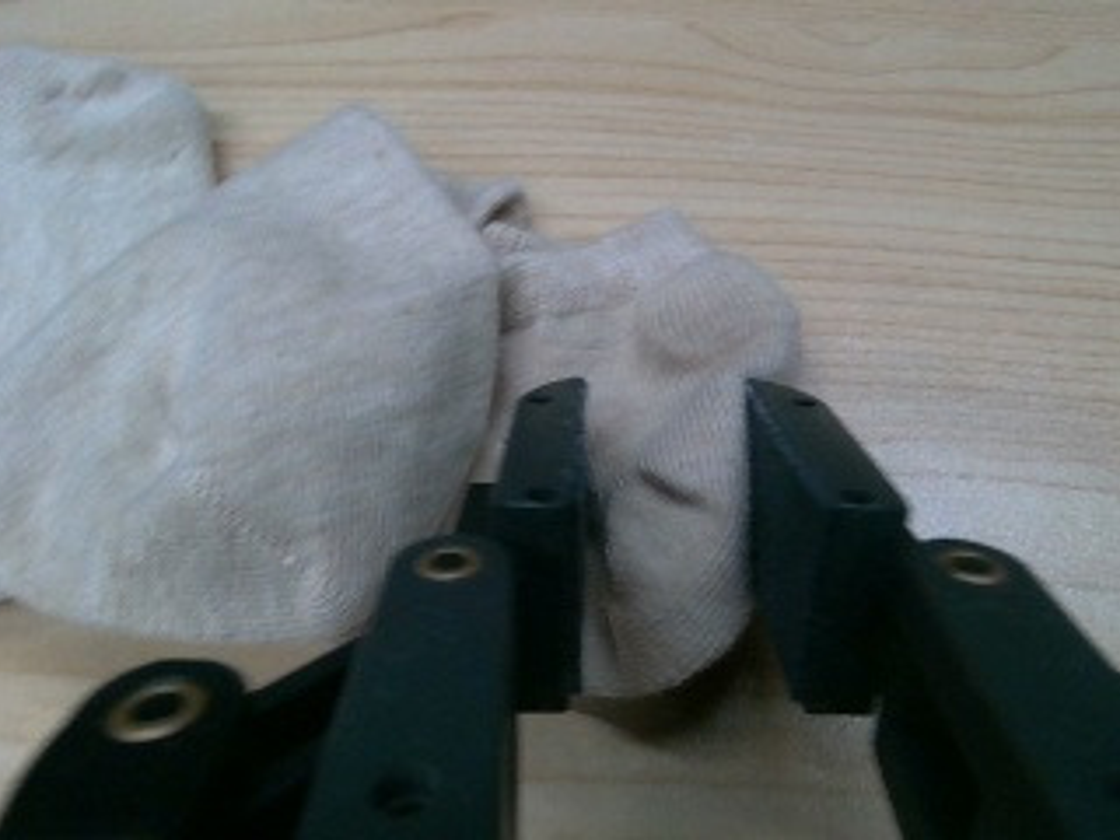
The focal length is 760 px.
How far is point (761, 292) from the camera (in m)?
0.10
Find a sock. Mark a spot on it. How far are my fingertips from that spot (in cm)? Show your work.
Where the fingertips would meet: pixel (660, 478), depth ≈ 11.2 cm
Sock: pixel (187, 467), depth ≈ 8.9 cm
Forward = object depth − fingertip depth = 8.9 − 11.2 = -2.3 cm
Right of the fingertips ≈ -5.8 cm
Down from the fingertips ≈ -0.3 cm
Straight-line distance = √(forward² + right² + down²) = √((-2.3)² + (-5.8)² + (-0.3)²) = 6.2 cm
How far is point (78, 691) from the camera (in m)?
0.11
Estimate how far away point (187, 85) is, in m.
0.15
